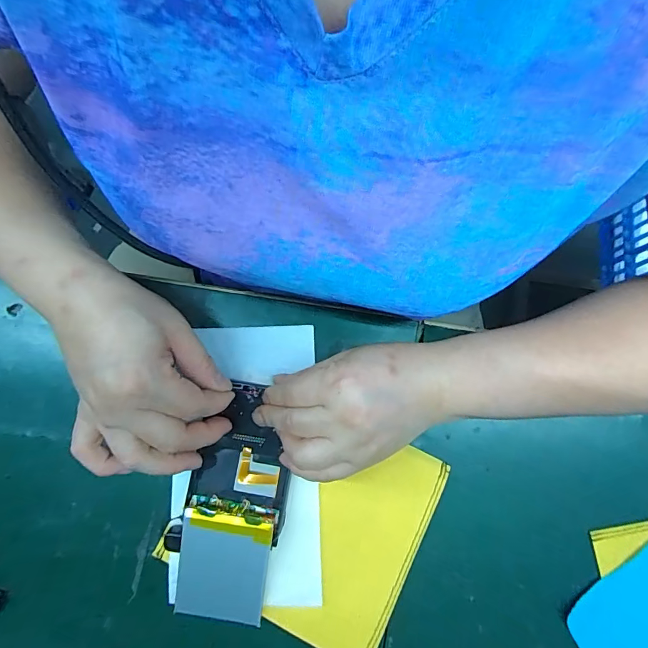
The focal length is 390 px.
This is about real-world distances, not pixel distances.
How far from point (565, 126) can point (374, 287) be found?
0.376 feet

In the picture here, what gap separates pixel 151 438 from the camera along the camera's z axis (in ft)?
0.763

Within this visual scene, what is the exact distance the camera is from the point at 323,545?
28.3 cm

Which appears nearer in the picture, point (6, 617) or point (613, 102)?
point (613, 102)

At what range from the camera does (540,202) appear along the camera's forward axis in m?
0.171

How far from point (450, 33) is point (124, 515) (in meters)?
0.349

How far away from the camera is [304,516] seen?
0.286m

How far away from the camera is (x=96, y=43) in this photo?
0.510 feet

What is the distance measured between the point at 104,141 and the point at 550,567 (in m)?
0.398

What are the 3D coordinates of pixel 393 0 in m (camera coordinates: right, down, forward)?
(0.023, -0.107, 0.129)

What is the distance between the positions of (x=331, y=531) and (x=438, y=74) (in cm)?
28.3

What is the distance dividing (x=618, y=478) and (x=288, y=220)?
1.018ft

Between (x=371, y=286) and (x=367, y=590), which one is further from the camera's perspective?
(x=367, y=590)

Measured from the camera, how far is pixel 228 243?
224 mm

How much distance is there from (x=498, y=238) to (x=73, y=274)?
0.780 ft

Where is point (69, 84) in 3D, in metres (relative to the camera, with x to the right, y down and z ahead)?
(-0.111, -0.105, 0.170)

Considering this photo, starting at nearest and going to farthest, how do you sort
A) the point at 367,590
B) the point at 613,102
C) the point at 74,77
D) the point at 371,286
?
the point at 613,102, the point at 74,77, the point at 371,286, the point at 367,590

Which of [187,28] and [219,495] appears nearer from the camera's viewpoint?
[187,28]

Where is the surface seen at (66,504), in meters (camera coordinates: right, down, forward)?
(-0.195, 0.137, 0.295)

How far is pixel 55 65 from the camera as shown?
0.164 meters

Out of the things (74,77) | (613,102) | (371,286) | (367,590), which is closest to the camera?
(613,102)

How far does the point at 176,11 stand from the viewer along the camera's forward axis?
14.1 cm

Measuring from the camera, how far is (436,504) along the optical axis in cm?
28.9
